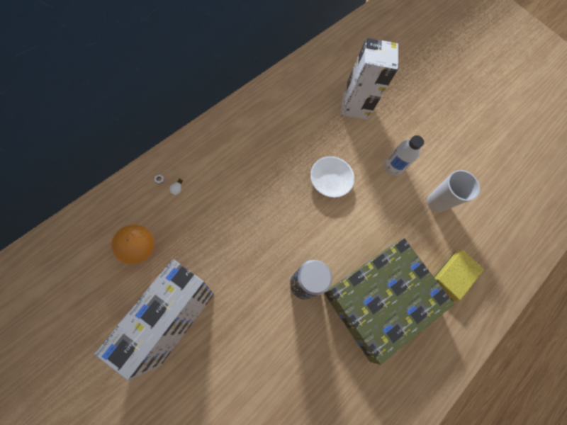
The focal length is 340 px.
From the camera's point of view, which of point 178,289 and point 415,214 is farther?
point 415,214

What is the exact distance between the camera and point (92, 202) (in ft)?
2.510

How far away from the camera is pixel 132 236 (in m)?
0.678

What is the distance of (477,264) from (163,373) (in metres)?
0.717

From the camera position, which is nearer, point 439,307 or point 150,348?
point 150,348

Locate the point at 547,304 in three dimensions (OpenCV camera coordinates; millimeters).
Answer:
(1184, 415, 1544)

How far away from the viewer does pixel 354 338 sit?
72.9 cm

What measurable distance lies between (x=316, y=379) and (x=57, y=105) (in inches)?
33.67

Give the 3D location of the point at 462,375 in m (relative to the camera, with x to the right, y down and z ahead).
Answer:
(0.384, 0.349, 0.738)

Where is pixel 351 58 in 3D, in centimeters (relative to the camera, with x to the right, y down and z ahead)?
(19.2, -43.8, 97.9)

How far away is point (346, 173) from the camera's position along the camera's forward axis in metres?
0.845

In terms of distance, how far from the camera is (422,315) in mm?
706

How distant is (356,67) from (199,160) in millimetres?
432

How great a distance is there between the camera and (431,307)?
2.342 ft

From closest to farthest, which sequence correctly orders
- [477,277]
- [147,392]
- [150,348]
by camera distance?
[150,348] → [147,392] → [477,277]

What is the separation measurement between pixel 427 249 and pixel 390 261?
0.145 meters

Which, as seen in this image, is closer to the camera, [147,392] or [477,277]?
[147,392]

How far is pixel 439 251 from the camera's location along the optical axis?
0.822m

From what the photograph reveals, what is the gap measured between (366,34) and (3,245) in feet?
4.153

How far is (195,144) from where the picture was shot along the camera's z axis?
2.752ft

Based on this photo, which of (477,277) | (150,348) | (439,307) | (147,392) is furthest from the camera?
(477,277)

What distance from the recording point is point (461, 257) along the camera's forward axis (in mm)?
790

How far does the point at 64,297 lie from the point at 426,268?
754 millimetres
